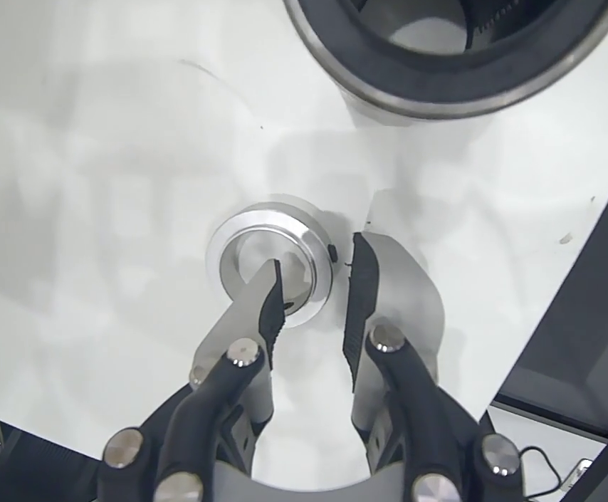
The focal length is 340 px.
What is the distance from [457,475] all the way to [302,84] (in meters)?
0.116

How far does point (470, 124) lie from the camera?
10.8 centimetres

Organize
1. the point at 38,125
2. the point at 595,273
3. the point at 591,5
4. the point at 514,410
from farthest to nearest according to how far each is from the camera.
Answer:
1. the point at 514,410
2. the point at 595,273
3. the point at 38,125
4. the point at 591,5

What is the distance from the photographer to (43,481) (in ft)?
1.606

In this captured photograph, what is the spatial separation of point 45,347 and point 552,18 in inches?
9.32

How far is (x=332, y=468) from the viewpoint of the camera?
0.550ft

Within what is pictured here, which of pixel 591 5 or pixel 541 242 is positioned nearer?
pixel 591 5

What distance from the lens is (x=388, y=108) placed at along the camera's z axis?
0.160ft

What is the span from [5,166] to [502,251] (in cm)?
20.8

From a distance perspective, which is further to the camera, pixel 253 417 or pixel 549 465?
pixel 549 465

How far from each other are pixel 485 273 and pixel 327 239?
0.197ft

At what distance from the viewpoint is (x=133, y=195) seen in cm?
14.1

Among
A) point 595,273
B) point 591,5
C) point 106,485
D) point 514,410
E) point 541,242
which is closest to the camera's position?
point 591,5

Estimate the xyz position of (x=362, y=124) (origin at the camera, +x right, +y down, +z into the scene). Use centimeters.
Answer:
(1.8, -4.2, 11.5)

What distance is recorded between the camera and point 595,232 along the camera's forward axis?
0.605 m

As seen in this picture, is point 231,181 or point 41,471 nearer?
point 231,181

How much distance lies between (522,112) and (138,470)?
0.140 metres

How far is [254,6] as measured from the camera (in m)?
0.111

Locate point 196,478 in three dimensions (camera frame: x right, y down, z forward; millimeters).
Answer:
(-20, 41, 59)

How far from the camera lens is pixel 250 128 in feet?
0.404

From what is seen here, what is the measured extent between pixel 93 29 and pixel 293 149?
83mm

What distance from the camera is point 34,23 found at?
0.420 feet

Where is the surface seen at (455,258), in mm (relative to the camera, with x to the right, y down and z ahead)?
(54, 4, 122)
